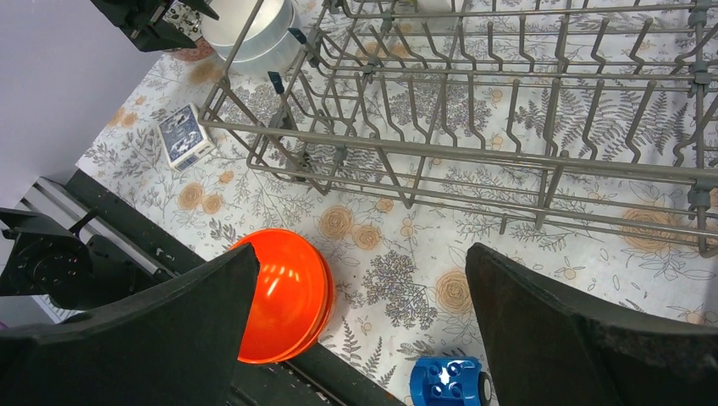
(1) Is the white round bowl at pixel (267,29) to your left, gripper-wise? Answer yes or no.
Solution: yes
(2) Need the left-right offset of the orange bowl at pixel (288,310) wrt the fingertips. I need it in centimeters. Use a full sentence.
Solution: The sideways correction needed to align the end effector with the orange bowl at pixel (288,310) is 7 cm left.
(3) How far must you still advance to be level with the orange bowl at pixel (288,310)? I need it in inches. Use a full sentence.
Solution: Measured along the approach axis, the fingertips are short of the orange bowl at pixel (288,310) by 2 in.
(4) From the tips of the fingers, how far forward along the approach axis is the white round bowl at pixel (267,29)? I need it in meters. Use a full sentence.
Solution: The forward offset of the white round bowl at pixel (267,29) from the gripper's fingertips along the gripper's axis is 0.35 m.
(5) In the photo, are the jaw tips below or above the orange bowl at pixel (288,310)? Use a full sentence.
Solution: The jaw tips appear above the orange bowl at pixel (288,310) in the photo.
